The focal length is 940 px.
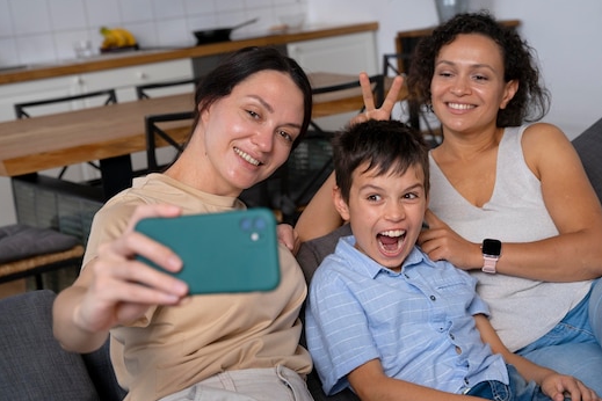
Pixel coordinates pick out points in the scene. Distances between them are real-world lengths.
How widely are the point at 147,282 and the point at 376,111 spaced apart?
1.04 m

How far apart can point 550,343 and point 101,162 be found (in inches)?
68.5

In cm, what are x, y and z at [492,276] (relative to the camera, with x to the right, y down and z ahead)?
(41, 16, 203)

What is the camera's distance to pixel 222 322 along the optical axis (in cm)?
157

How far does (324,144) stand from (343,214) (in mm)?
1889

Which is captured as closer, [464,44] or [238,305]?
[238,305]

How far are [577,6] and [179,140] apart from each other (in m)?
2.19

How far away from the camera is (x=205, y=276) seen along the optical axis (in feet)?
3.36

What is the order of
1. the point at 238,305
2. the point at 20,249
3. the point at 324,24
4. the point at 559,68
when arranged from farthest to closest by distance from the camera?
the point at 324,24
the point at 559,68
the point at 20,249
the point at 238,305

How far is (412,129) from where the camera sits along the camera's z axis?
1.89 m

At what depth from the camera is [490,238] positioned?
2079 millimetres

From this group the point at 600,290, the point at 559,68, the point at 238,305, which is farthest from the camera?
the point at 559,68

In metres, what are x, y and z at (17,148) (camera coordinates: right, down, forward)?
(-0.91, -0.17, 3.07)

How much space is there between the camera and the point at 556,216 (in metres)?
2.05

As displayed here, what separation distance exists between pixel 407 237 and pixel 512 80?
2.02 feet

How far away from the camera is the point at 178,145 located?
120 inches

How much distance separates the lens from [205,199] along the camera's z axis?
169 cm

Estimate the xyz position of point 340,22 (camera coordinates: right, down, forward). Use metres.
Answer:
(0.25, -1.14, 6.05)

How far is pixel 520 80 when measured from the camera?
2245 mm

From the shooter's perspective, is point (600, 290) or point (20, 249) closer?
point (600, 290)

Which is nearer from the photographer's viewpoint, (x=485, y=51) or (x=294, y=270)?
(x=294, y=270)

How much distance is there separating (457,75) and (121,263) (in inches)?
49.9

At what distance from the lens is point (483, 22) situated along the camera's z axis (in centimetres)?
219
